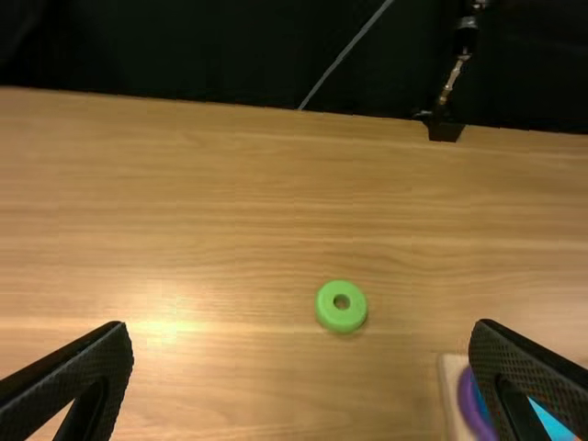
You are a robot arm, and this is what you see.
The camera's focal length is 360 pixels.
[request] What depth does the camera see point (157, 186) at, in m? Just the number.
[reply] 0.440
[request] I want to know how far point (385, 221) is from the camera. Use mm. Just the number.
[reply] 446
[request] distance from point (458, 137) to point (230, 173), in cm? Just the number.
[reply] 35.4
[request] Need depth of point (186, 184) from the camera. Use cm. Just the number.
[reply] 44.9
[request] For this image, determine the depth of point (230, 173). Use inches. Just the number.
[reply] 18.4
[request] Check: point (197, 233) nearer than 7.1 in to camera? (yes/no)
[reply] No
